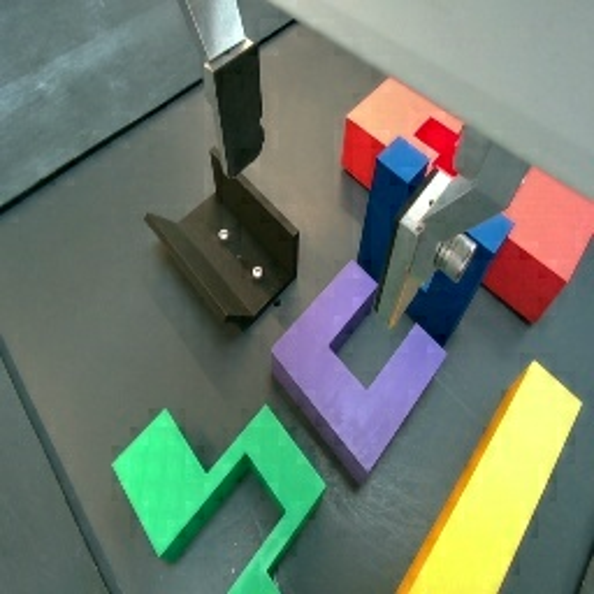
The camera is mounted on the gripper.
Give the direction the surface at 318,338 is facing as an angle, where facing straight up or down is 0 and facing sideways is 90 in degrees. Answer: 1°
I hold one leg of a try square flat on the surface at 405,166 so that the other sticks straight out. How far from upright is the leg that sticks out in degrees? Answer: 1°
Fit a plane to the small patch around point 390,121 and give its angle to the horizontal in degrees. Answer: 1°
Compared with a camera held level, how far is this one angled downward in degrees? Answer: 56°
